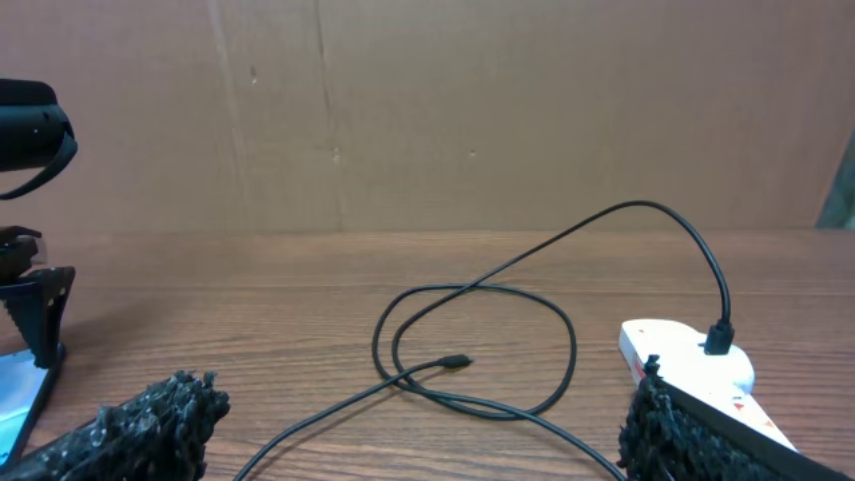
Query: Determine if the connector @ (719,338) is positioned left of the end effector.
Result: no
Query: Would the connector @ (719,338) remain out ahead of the end effector after it moves 9 centimeters forward?
Result: yes
